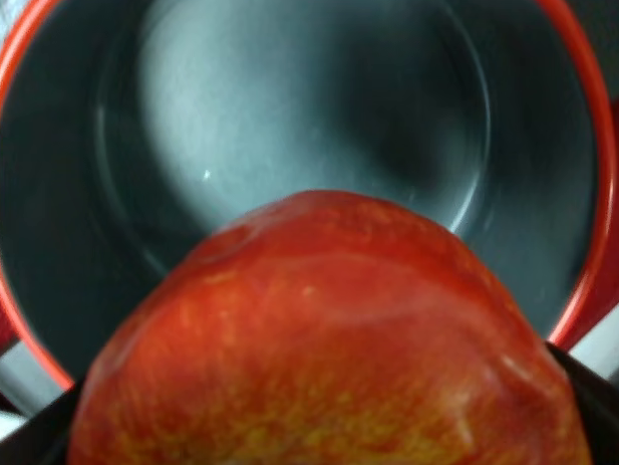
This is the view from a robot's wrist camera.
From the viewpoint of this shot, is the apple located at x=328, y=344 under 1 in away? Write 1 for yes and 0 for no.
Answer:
0
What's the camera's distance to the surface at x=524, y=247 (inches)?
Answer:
7.1
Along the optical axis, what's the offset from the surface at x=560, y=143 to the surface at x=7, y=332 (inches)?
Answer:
2.7
